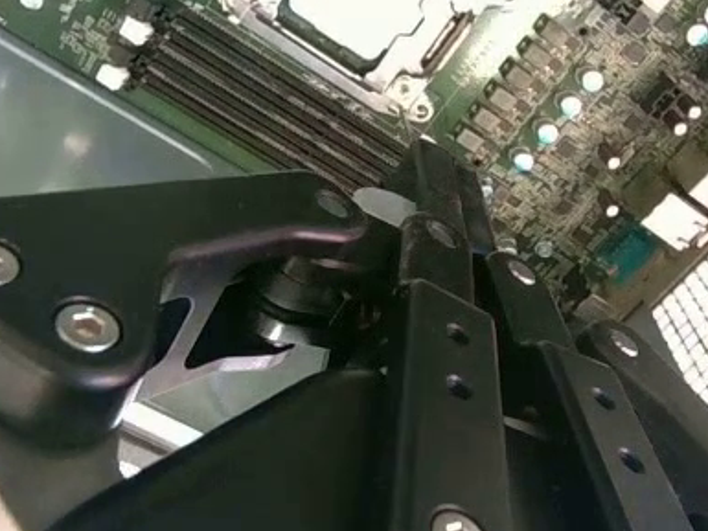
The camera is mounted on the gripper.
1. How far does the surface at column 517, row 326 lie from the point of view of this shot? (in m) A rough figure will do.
0.11
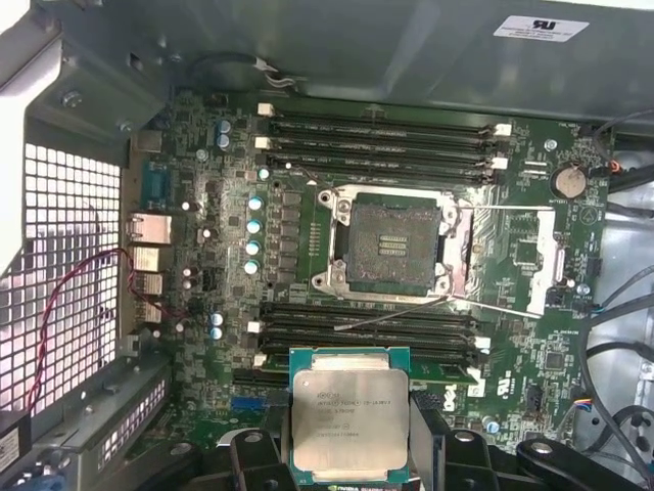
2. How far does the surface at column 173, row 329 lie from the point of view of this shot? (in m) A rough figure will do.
0.27
